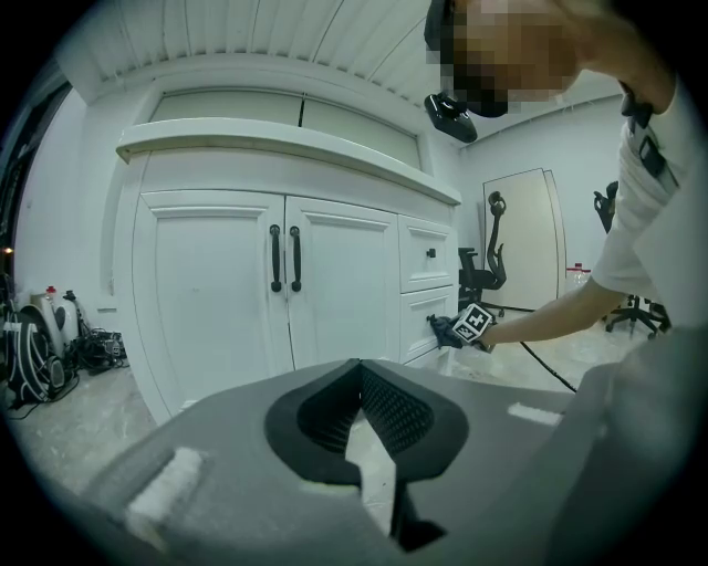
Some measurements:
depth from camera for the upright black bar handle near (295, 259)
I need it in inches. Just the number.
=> 11.0
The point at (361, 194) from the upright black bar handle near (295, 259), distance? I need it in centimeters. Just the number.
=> 21.9
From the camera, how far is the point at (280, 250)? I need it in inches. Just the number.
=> 11.2
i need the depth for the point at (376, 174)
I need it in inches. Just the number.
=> 14.8
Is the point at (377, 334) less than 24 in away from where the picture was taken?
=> Yep.
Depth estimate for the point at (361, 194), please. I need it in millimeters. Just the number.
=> 365
